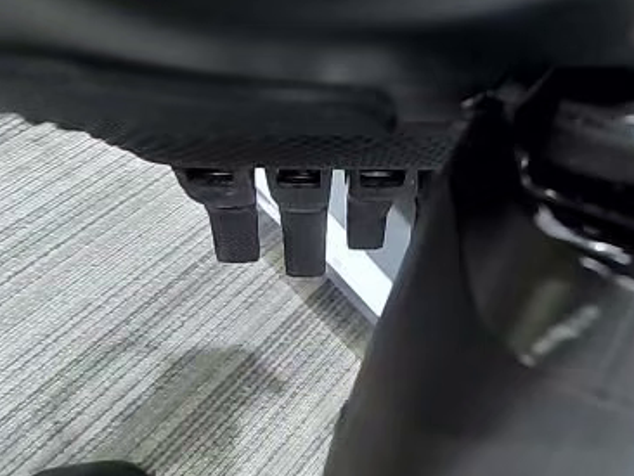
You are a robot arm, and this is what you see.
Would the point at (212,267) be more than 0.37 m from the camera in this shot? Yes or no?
Yes

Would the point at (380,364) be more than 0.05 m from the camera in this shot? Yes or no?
Yes

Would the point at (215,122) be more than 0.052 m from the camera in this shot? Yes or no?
Yes

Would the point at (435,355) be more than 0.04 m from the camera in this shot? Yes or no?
Yes

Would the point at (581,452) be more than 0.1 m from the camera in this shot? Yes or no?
No

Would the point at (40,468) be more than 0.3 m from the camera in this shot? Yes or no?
Yes

